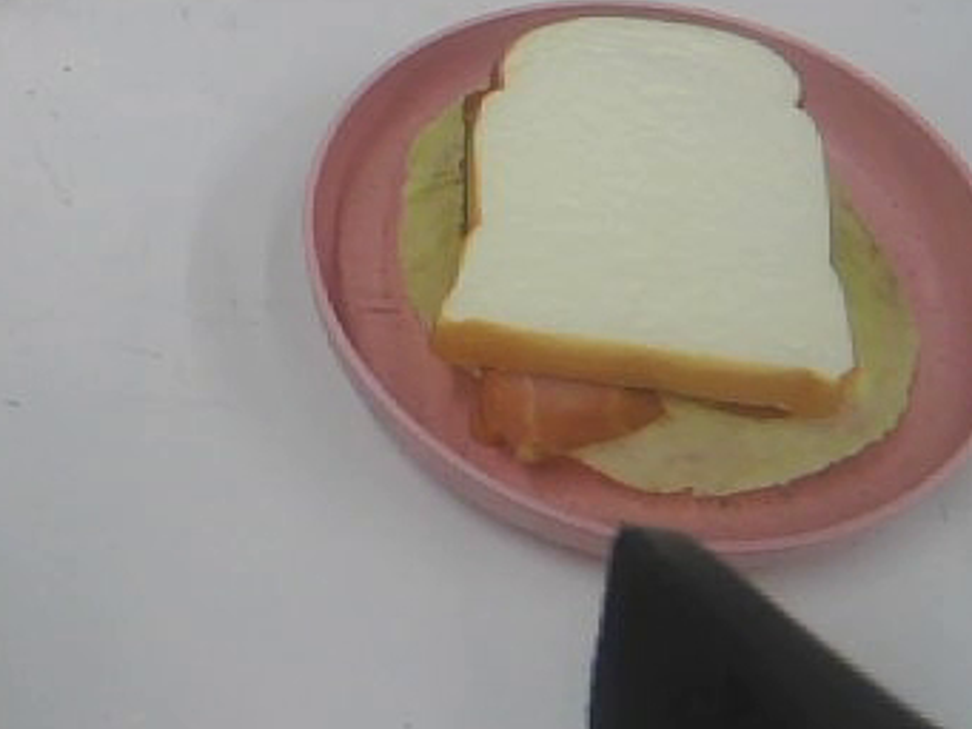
Looking through the camera, the sandwich is about 37.9 centimeters away.
Along where the gripper points, the separation between its tips and the pink plate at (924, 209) is 31.7 centimeters.
I need to move sideways to line up with the pink plate, and the move is 20.6 centimeters to the right.
